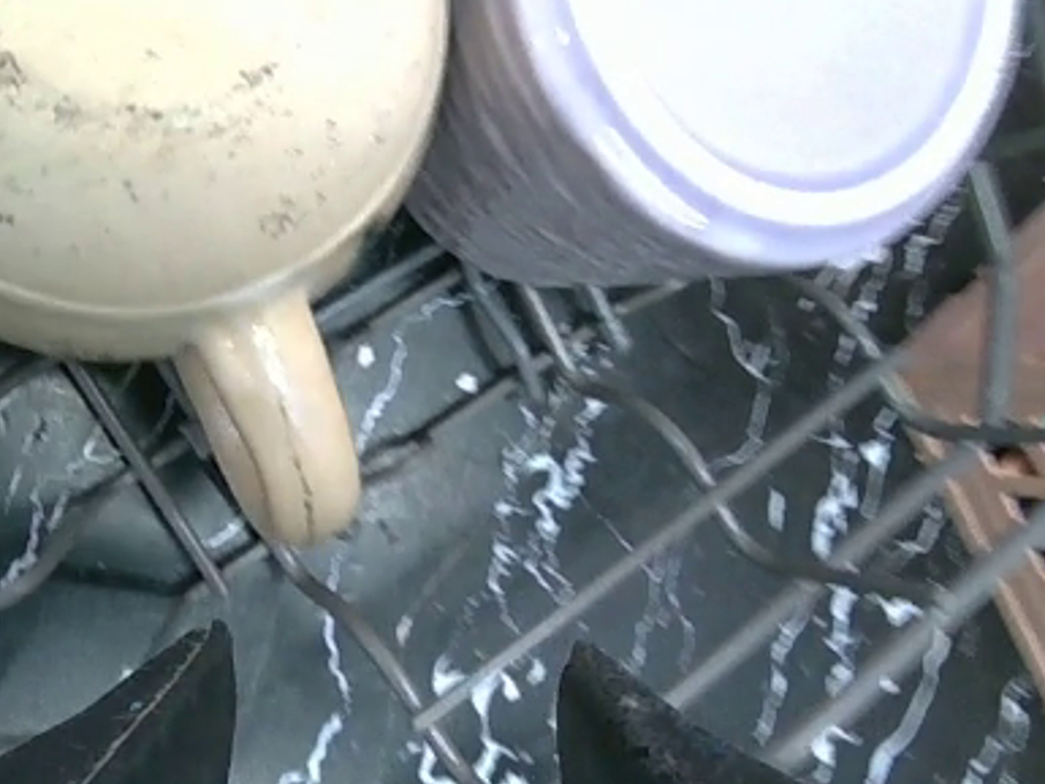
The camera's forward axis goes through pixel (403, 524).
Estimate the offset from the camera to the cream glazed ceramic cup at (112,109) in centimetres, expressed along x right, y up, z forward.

(-3.5, 5.0, 12.6)

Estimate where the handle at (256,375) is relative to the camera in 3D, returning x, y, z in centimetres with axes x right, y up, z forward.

(-2.2, 2.2, 15.9)

